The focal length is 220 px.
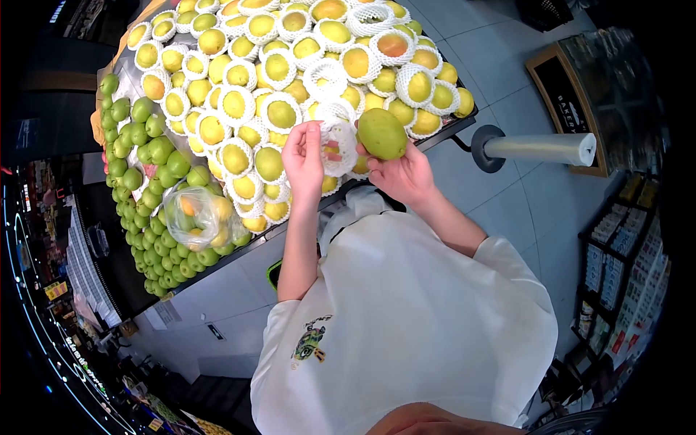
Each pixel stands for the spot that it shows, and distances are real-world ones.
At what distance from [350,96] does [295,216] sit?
0.931 feet

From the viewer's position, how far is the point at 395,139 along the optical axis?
0.265 meters

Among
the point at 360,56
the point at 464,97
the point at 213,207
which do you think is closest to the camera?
the point at 360,56

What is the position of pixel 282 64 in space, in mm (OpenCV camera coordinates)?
(-111, -284, 377)

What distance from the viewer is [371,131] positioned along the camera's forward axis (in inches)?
10.38

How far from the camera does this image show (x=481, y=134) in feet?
1.405

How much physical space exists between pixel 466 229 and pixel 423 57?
0.378 m

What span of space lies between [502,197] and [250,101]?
163.2 centimetres

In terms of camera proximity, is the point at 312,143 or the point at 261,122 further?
the point at 261,122

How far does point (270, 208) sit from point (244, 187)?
9.9 cm

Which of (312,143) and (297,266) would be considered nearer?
(312,143)

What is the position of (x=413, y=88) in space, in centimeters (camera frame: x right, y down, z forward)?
(15.3, -23.2, 38.5)

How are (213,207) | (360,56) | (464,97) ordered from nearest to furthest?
(360,56) → (464,97) → (213,207)

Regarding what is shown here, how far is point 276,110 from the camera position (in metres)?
0.415

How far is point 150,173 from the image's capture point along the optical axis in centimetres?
56.2

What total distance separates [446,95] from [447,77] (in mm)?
47

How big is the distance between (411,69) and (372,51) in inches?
3.41

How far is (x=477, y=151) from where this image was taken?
43.8 cm

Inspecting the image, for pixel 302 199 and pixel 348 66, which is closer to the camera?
pixel 302 199

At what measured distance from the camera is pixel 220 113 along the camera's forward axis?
414mm

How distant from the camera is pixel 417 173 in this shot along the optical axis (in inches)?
12.83

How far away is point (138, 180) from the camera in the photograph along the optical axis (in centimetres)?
55.5

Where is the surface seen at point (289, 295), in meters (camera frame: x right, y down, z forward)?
(-0.094, 0.182, 0.414)
